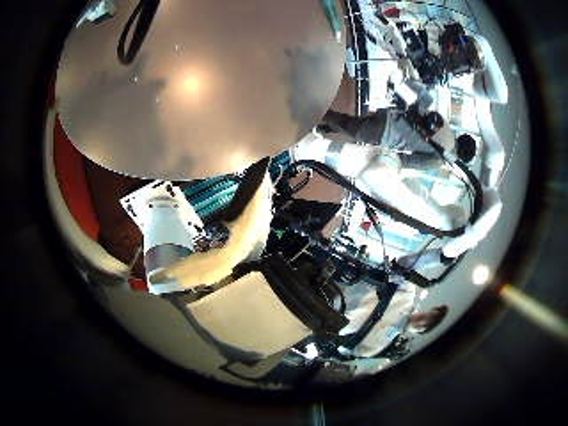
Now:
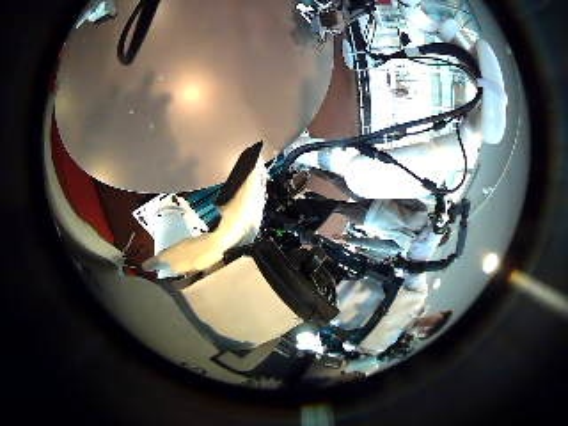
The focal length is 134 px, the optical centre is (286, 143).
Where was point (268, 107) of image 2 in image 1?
[285, 97]
